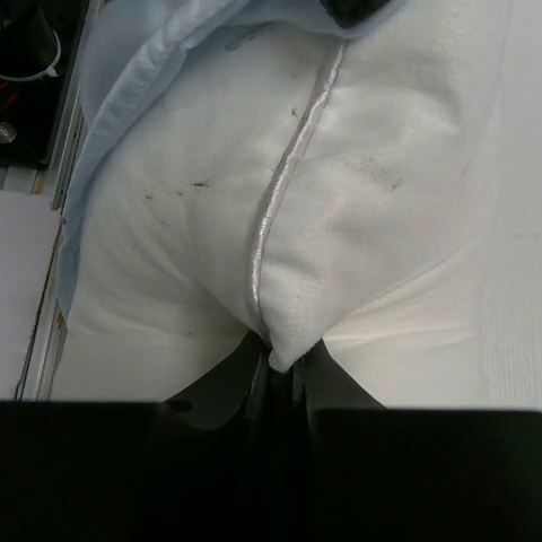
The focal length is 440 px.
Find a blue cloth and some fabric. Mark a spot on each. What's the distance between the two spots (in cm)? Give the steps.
Blue cloth: at (137, 27), depth ≈ 13.7 cm
Fabric: at (302, 202), depth ≈ 11.9 cm
Gap across the image ≈ 7.8 cm
Depth gap = 13.7 − 11.9 = 1.8 cm
Straight-line distance = √(gap across the image² + depth gap²) = √(7.8² + 1.8²) = 8.0 cm
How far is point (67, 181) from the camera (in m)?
0.37
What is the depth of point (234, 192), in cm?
12.4
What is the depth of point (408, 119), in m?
0.12
